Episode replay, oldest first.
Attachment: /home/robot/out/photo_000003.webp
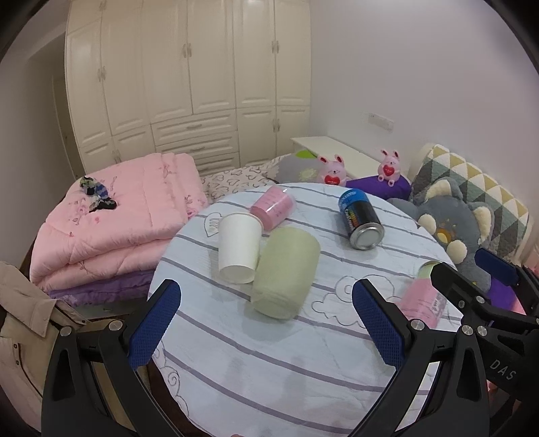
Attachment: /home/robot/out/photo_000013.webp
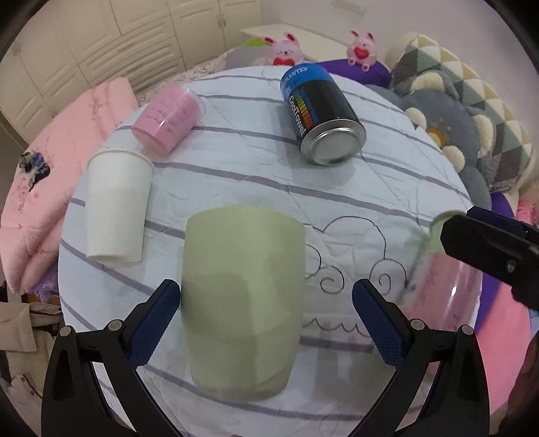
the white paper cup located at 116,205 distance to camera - 13 cm
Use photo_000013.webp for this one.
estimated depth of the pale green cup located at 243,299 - 9 cm
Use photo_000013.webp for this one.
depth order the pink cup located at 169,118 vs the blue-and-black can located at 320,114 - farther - the pink cup
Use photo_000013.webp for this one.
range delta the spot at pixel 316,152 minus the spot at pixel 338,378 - 5 cm
